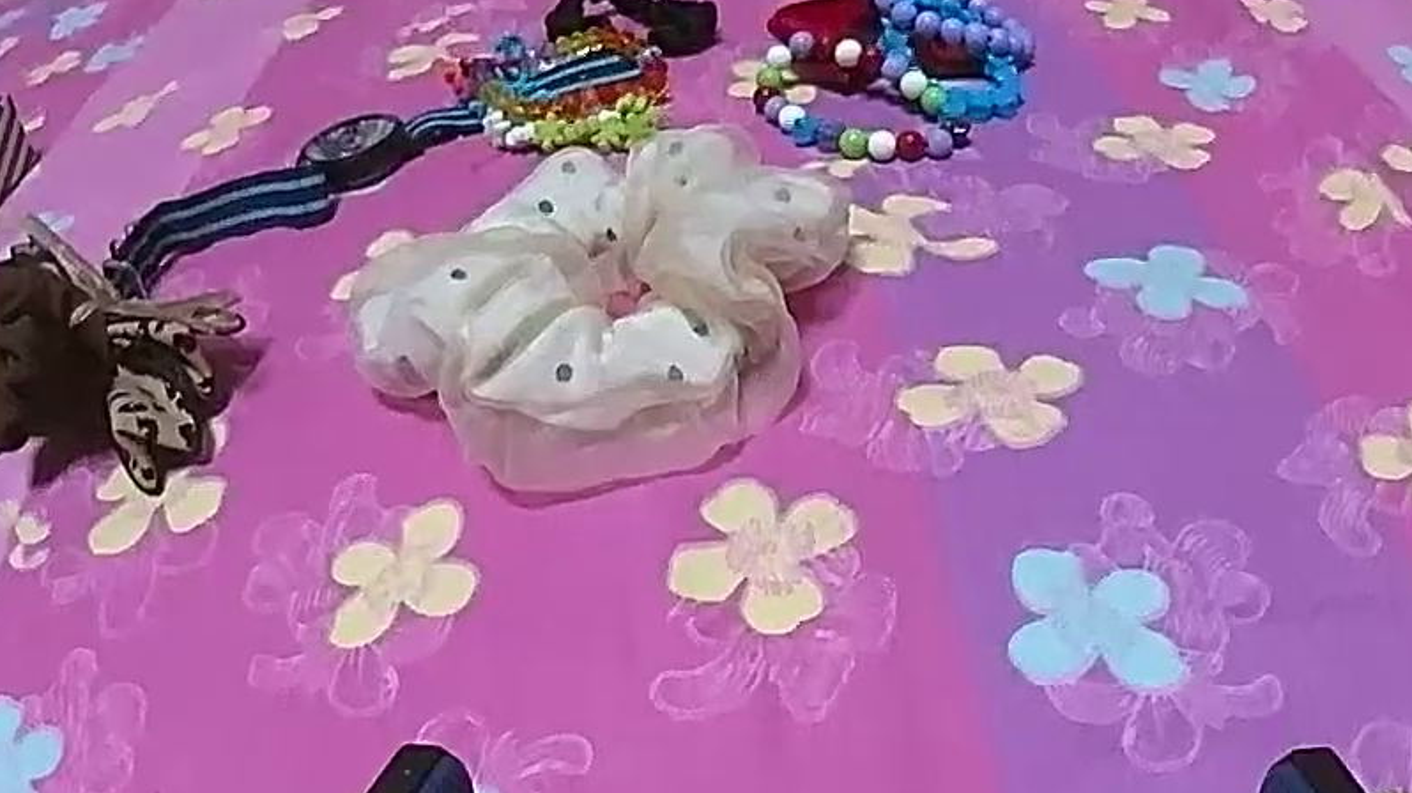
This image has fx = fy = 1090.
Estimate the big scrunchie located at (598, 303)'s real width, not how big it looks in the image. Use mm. Approximately 128 mm
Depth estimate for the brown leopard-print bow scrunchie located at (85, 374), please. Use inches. Approximately 10 in
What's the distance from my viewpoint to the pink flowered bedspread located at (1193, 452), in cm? Approximately 26 cm
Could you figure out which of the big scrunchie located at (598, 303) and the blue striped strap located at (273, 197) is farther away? The blue striped strap
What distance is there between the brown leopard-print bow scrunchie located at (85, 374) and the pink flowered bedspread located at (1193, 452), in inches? Approximately 12 in
